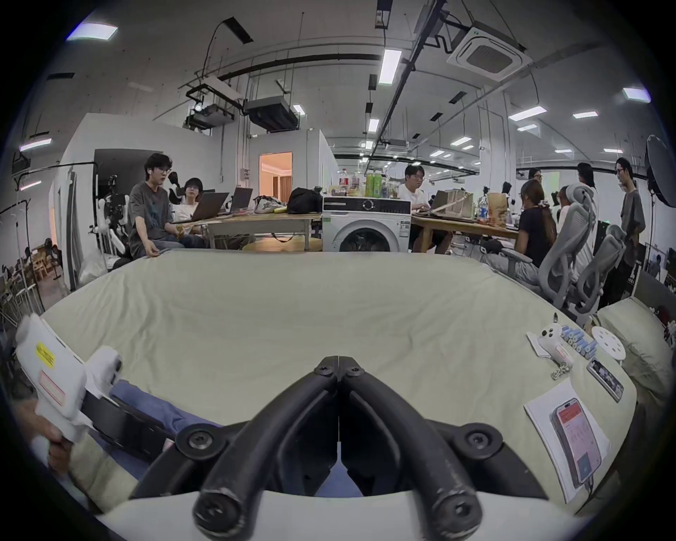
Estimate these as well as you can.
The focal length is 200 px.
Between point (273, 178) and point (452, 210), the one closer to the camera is point (452, 210).
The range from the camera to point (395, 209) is 1.22 metres.
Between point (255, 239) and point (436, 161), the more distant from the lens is point (436, 161).
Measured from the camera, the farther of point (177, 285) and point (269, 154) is point (269, 154).
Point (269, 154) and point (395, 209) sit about 5.84 metres from each other.
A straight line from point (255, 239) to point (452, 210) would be 1.75 metres long.
